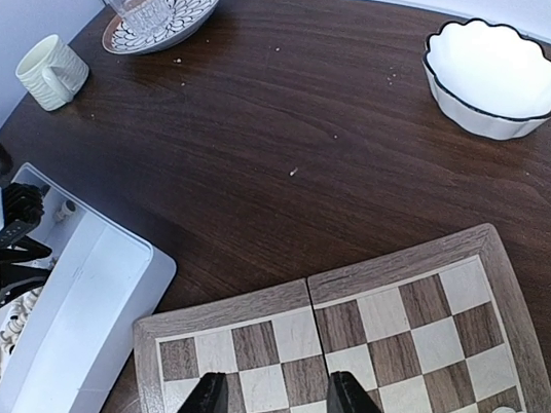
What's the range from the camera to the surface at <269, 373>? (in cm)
~21.2 cm.

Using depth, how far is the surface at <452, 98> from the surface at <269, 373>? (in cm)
~25.2 cm.

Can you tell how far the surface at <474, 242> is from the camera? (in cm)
~21.7 cm.

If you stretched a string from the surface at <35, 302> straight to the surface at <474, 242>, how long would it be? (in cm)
~40.2 cm.

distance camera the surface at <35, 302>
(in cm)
~29.3 cm.

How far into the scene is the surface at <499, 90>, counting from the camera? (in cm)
~28.6 cm.

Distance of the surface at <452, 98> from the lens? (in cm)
~25.3 cm.

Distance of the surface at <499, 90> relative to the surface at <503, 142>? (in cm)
~6.1 cm.

